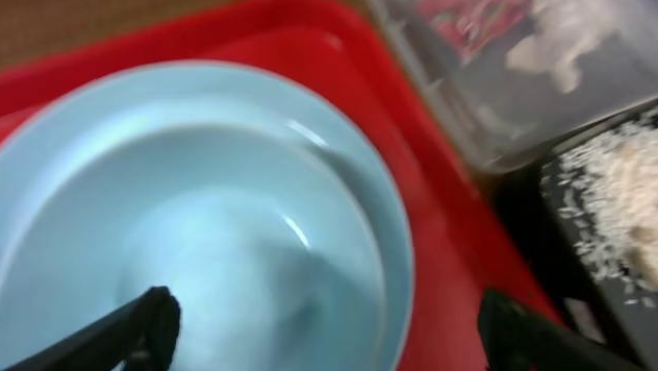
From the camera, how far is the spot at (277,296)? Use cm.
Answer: around 15.7 cm
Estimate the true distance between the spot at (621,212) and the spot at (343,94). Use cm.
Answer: around 19.0 cm
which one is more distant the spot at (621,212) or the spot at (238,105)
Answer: the spot at (621,212)
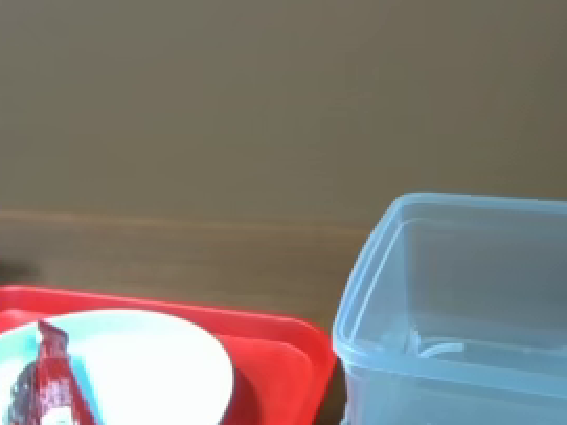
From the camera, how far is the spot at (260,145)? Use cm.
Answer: around 62.7 cm
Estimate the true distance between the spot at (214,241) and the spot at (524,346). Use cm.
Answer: around 29.3 cm
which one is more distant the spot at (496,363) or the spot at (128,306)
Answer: the spot at (128,306)
